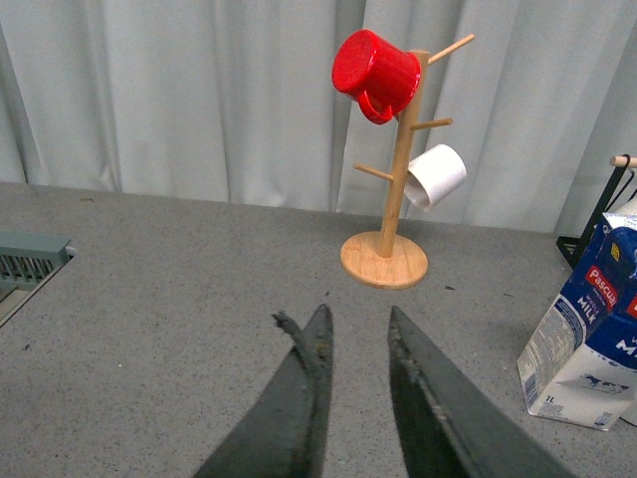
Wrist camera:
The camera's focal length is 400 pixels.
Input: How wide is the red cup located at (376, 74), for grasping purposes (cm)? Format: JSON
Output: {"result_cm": 9.4}
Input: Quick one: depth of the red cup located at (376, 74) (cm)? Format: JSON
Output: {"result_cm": 40.0}
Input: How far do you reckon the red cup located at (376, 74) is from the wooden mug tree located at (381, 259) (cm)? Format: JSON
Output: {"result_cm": 27.1}
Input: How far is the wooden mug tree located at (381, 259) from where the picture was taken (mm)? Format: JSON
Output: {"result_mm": 587}
